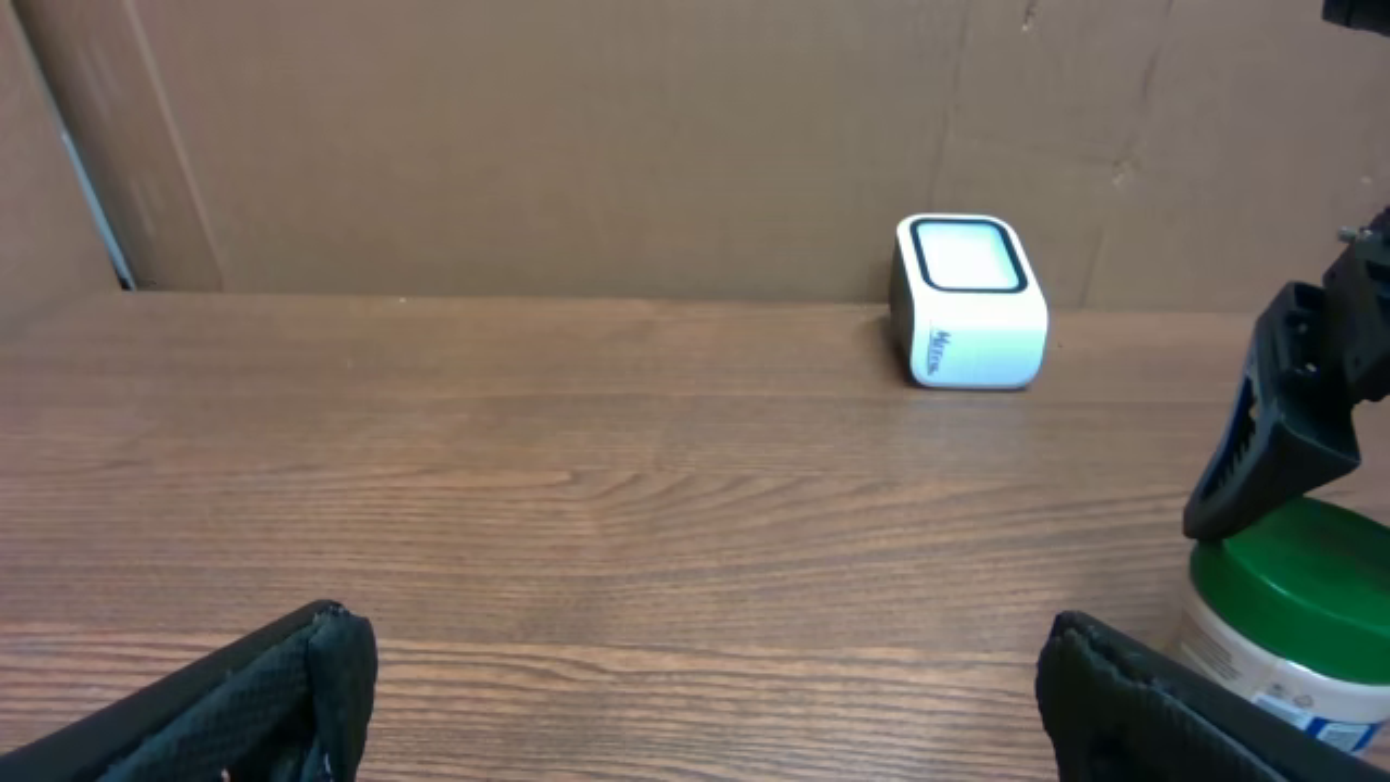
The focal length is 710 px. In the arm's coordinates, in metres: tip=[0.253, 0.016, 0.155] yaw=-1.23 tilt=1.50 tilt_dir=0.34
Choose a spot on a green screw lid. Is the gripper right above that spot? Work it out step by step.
Green screw lid: at (1293, 620)
Where the gripper would land: below the image
Offset right in the image ~ 0.182 m
Offset up in the image ~ 0.082 m
Image right, in the arm's axes = (cos(yaw), sin(yaw)) = (cos(-1.23), sin(-1.23)) = (0.334, -0.942)
Image up, in the arm's axes = (-sin(yaw), cos(yaw)) = (0.942, 0.334)
Move = offset right * image right + offset up * image up = 0.182 * (0.334, -0.942) + 0.082 * (0.942, 0.334) = (0.138, -0.144) m
Goal = tip + move = (0.253, 0.016) + (0.138, -0.144) = (0.391, -0.128) m
Length of the move = sqrt(0.138**2 + (-0.144)**2) = 0.199 m
Lined up (within 0.02 m)? 0.199 >= 0.02, so no
